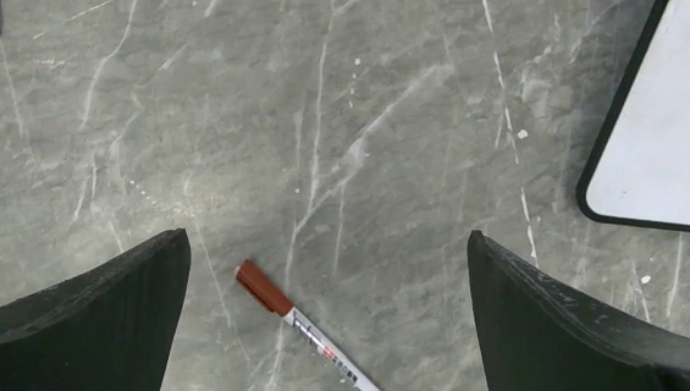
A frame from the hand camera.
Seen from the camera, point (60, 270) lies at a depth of 31.5 cm.
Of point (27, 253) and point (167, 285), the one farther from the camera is point (27, 253).
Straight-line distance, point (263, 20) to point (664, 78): 25.0 cm.
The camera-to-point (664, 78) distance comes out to 30.6 cm.
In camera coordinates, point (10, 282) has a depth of 31.0 cm.
